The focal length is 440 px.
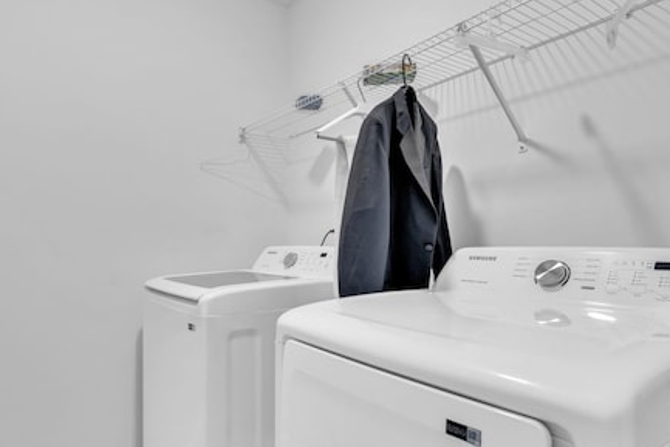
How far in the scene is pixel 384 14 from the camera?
199 cm

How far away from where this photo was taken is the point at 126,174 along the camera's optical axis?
198 cm

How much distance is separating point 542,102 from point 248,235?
5.00 ft

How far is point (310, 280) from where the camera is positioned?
157cm

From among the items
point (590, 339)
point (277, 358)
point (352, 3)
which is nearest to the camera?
point (590, 339)

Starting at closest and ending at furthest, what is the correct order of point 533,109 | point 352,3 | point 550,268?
1. point 550,268
2. point 533,109
3. point 352,3

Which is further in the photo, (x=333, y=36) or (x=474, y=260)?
(x=333, y=36)

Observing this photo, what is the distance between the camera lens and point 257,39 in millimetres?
2491

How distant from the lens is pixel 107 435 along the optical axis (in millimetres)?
1846

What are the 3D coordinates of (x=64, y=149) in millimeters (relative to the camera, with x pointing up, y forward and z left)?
(324, 1826, 1190)

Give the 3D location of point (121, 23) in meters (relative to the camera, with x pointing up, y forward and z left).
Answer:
(0.94, 2.01, 1.01)

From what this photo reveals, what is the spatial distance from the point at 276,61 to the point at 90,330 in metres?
1.76

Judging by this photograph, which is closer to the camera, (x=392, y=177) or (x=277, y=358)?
(x=277, y=358)

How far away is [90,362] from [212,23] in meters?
1.80

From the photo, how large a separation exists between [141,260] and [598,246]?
1793mm

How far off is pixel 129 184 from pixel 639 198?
6.32ft

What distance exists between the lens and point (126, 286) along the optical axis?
194 cm

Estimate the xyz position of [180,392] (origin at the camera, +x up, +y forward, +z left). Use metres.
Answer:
(-0.57, 1.42, 0.53)

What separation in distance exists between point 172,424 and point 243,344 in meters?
0.44

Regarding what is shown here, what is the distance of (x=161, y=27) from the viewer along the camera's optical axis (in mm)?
2133

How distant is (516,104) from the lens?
1.51m

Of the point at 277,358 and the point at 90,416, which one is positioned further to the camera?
the point at 90,416

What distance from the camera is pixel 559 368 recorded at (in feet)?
1.92
